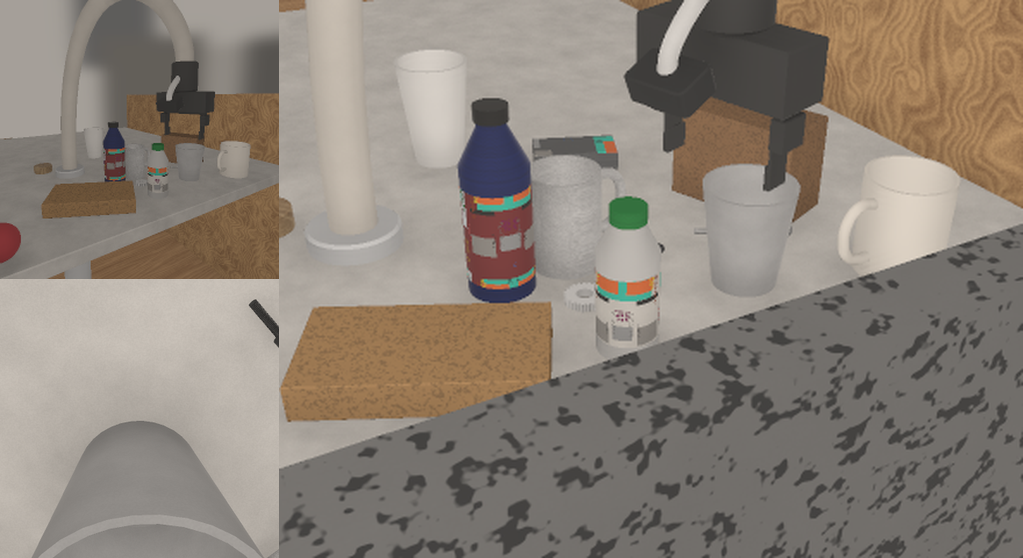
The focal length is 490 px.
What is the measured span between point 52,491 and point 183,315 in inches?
4.17

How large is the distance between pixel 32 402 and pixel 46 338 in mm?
31

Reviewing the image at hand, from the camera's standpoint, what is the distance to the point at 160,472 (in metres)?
0.165

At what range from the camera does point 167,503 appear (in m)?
0.141

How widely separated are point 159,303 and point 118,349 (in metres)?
0.026

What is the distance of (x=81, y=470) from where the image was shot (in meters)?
0.191

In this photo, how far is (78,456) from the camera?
0.233m

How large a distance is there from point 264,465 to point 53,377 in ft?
0.359

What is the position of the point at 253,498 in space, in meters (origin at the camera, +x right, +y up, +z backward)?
(0.057, -0.040, -0.245)

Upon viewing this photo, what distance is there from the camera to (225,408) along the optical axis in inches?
8.91

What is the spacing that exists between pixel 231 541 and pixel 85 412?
0.108 m

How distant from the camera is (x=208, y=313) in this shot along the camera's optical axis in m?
0.210

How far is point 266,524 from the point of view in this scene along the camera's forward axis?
0.825ft

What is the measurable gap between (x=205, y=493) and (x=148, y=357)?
0.078m

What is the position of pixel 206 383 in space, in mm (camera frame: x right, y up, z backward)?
(30, 16, -222)

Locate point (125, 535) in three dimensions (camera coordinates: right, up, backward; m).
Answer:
(-0.007, -0.057, -0.239)

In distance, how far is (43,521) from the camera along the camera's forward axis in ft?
0.809

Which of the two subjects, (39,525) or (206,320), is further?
(39,525)

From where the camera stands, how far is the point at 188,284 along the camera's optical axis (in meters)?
0.205
